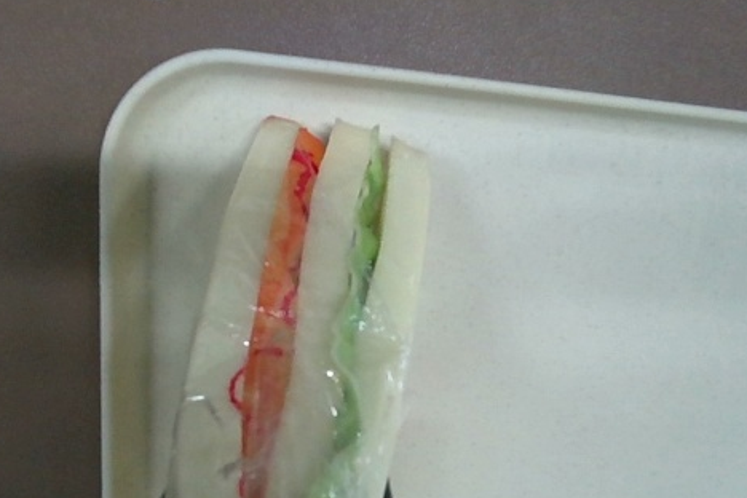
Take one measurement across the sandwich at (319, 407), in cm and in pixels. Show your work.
Actual span ≈ 4.5 cm
Opposite edges: (188, 380), (397, 423)
Span in pixels = √((397 - 188)² + (423 - 380)²) = 213 px
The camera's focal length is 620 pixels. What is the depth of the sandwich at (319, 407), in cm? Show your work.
Distance from the camera = focal length · actual span / span in pixels = 620 · 4.5 / 213 = 13.1 cm
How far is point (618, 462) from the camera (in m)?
0.21
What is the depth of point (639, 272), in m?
0.19
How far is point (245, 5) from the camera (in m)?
0.17
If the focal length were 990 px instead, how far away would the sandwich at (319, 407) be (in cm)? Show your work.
Distance from the camera = focal length · actual span / span in pixels = 990 · 4.5 / 213 = 20.9 cm
